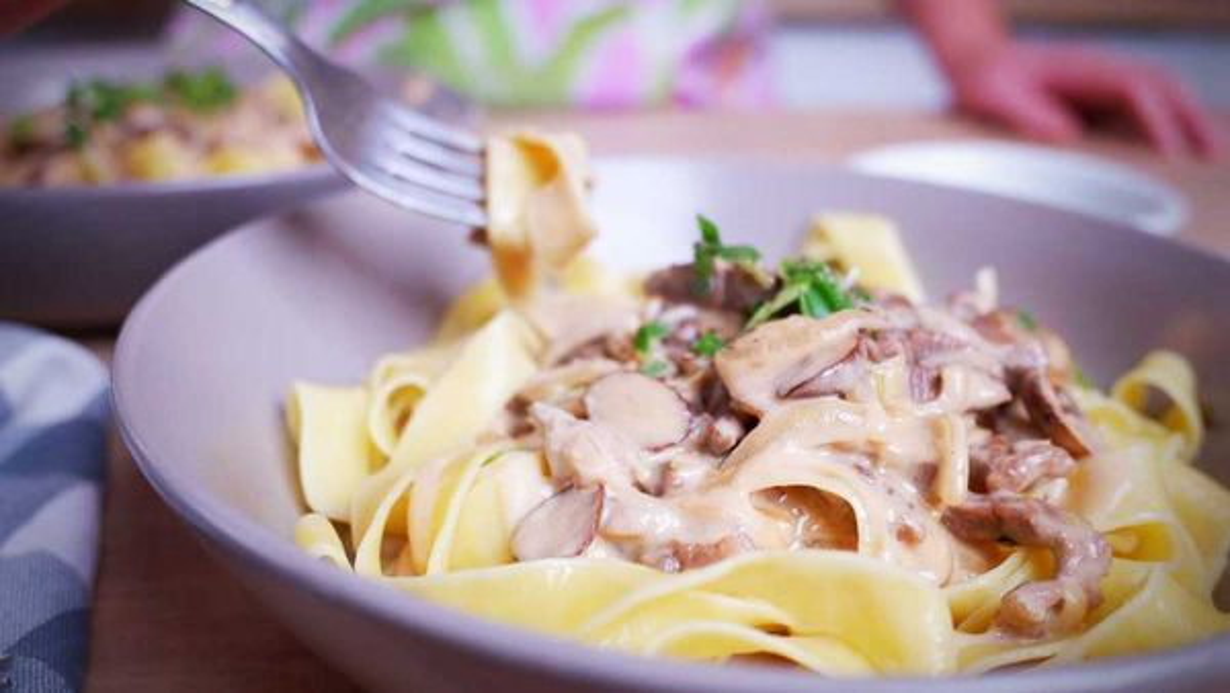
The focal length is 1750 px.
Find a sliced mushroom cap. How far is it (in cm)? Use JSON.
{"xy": [786, 355], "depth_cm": 32.3}
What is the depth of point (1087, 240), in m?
0.405
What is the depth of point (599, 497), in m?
0.304
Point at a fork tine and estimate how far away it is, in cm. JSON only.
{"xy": [417, 197], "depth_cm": 37.1}
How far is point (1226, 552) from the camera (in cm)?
32.6
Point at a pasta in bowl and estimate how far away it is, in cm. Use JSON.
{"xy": [763, 456], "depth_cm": 31.1}
